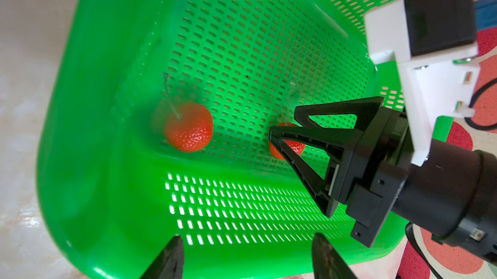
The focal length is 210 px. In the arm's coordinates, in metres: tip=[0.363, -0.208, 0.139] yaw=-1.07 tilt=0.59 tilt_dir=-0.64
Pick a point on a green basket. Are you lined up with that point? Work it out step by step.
Green basket: at (92, 135)
Spot straight below the gripper: (178, 157)
Gap right in the image ≈ -0.051 m
Gap up in the image ≈ 0.048 m
Image right, in the arm's axes = (cos(yaw), sin(yaw)) = (cos(-1.07), sin(-1.07)) = (0.480, -0.877)
Image up, in the arm's axes = (-sin(yaw), cos(yaw)) = (0.877, 0.480)
Move = gap right × image right + gap up × image up = -0.051 × (0.480, -0.877) + 0.048 × (0.877, 0.480) = (0.018, 0.068) m
Target = tip + move = (0.363, -0.208) + (0.018, 0.068) = (0.381, -0.140) m
Distance to move = √(0.018² + 0.068²) = 0.070 m
Lined up (within 0.02 m)? 0.070 ≥ 0.02, so no
